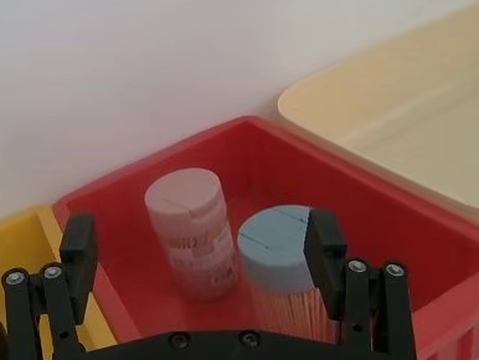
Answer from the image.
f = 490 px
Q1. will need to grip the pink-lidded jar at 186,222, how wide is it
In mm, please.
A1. 45 mm

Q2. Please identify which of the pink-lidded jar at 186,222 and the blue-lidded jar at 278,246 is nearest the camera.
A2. the blue-lidded jar

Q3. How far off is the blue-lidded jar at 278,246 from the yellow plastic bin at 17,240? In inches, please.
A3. 7.9 in

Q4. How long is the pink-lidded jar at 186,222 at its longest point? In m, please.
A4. 0.090 m

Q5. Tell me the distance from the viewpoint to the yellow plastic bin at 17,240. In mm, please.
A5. 356 mm

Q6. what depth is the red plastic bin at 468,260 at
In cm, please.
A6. 24.7 cm

